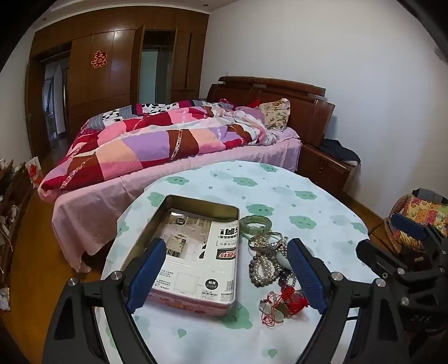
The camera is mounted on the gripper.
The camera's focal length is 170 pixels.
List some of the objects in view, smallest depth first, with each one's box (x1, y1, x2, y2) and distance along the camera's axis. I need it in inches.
1. red string pendant: [259, 284, 309, 327]; 7.8 in
2. silver bangle: [248, 232, 283, 253]; 11.9 in
3. green jade bangle: [240, 215, 272, 235]; 13.4 in
4. bed: [52, 76, 335, 272]; 23.7 in
5. colorful patchwork quilt: [39, 101, 276, 192]; 28.7 in
6. brown wooden nightstand: [296, 144, 359, 200]; 50.0 in
7. black folded clothing: [319, 139, 361, 164]; 53.8 in
8. floral pillow: [258, 98, 290, 130]; 60.9 in

